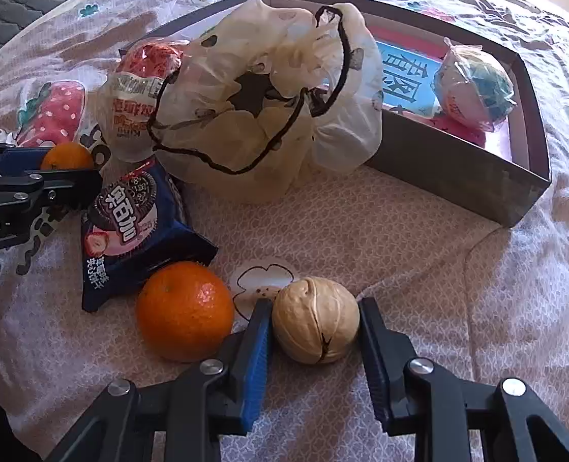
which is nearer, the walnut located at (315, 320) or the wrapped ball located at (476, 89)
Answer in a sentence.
Of the two, the walnut located at (315, 320) and the wrapped ball located at (476, 89), the one nearest the camera is the walnut.
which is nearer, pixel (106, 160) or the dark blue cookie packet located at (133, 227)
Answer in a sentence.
Of the two, pixel (106, 160) and the dark blue cookie packet located at (133, 227), the one nearest the camera is the dark blue cookie packet located at (133, 227).
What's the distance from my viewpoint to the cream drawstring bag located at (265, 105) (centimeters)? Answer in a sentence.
Relative to the camera, the cream drawstring bag located at (265, 105) sits at a depth of 13.0 cm.
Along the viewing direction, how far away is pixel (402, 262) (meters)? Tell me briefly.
Pixel (402, 262) is at a depth of 0.129 m.
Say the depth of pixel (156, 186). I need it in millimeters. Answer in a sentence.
Seen from the camera, pixel (156, 186) lies at a depth of 129 mm.
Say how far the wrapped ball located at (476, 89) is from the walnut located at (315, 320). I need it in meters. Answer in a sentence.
distance from the wrapped ball located at (476, 89) to the walnut located at (315, 320) is roughly 0.145 m
